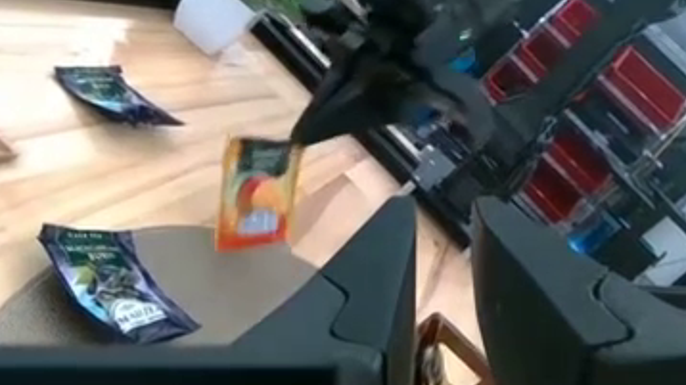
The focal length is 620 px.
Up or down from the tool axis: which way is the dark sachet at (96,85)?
down

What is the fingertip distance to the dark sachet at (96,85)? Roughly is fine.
39 centimetres

